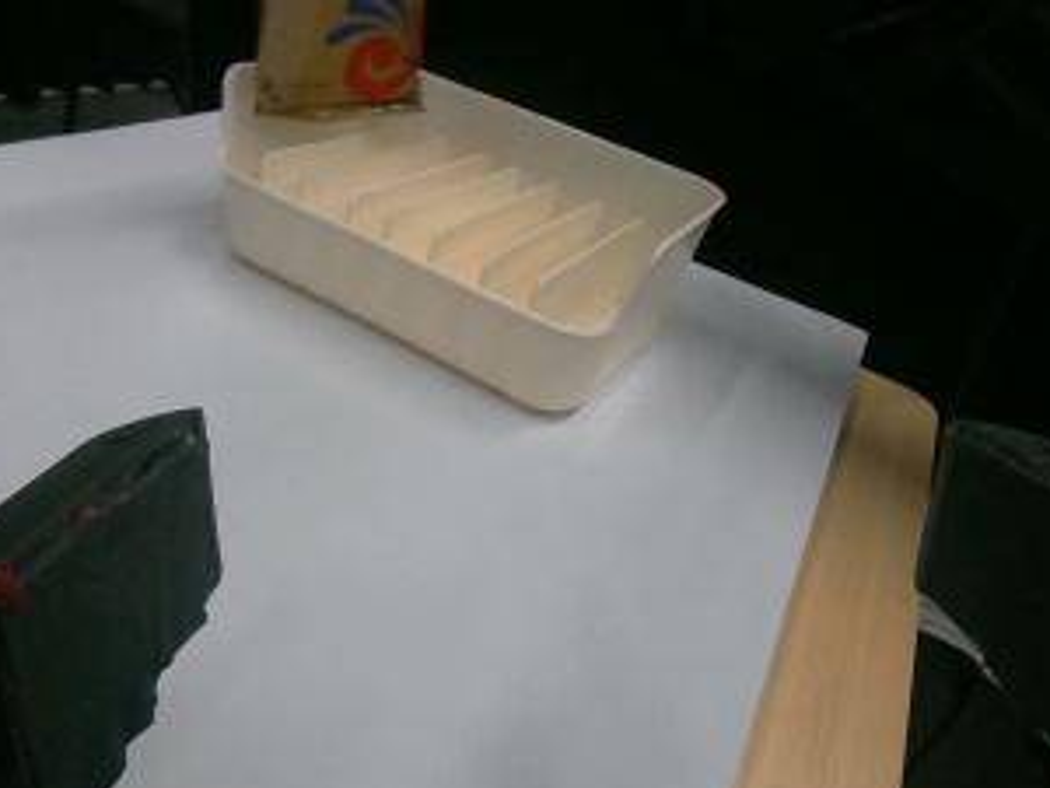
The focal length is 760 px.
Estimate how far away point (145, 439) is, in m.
0.079
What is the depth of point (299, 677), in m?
0.217
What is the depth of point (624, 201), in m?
0.413
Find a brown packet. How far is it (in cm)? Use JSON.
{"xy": [341, 43], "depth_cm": 37.8}
